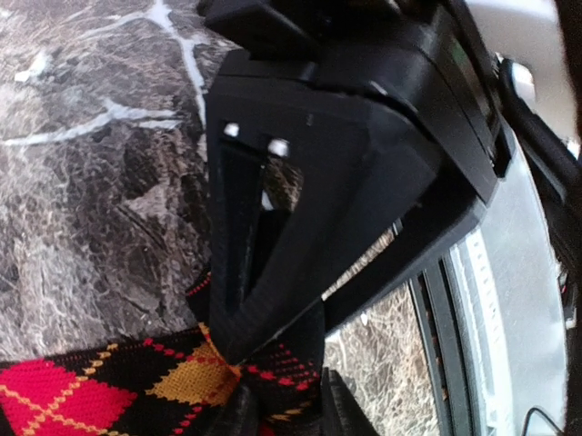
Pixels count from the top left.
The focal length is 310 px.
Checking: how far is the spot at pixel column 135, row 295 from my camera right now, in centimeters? Roughly 9 centimeters.
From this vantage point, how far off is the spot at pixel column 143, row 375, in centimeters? About 8 centimeters from the camera.
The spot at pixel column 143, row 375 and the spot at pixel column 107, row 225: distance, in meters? Around 0.05 meters, point to point.
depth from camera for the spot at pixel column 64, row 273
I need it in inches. About 3 inches.
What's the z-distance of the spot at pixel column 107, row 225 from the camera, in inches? The spot at pixel column 107, row 225 sits about 4 inches away.
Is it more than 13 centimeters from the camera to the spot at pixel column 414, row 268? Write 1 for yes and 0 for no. 0
